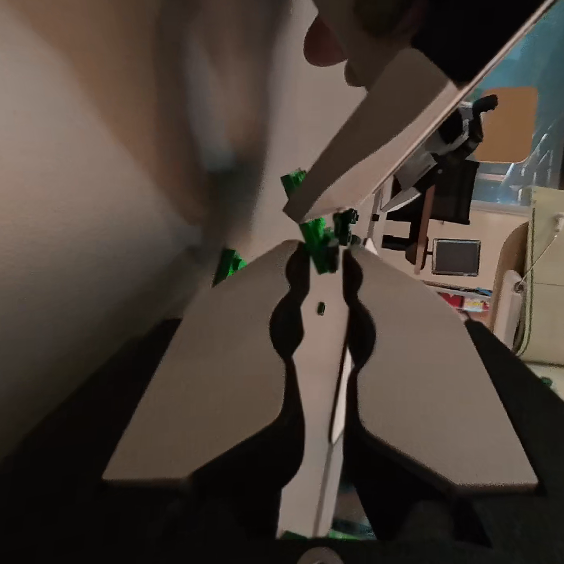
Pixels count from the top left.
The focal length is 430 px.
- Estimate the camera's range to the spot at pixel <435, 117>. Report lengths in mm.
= 94
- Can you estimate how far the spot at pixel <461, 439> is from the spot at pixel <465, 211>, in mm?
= 2971
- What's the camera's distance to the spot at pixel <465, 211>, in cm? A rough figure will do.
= 273
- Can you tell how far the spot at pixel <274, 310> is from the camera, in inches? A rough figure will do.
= 4
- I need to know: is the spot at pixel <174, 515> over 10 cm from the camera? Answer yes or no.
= No
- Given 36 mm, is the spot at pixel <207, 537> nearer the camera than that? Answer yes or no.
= No
